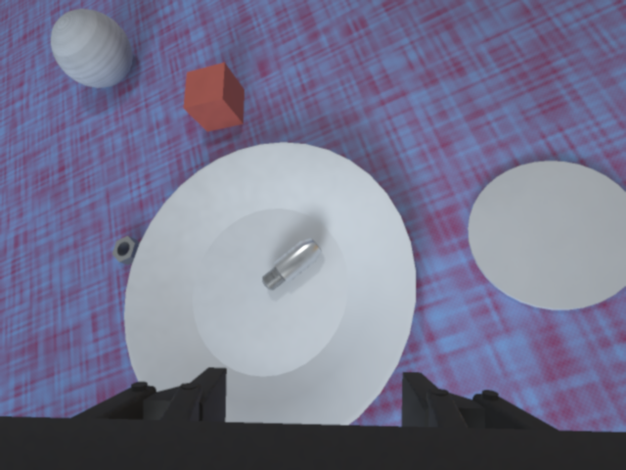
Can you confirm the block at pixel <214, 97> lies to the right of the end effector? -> nope
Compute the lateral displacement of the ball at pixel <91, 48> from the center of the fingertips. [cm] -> left by 19.4 centimeters
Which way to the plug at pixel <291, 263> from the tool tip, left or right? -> left
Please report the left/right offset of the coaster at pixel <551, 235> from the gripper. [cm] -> right by 13.9 centimeters
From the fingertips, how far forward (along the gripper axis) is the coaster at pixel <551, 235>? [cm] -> approx. 8.9 centimeters
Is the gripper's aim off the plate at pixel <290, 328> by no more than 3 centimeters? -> yep
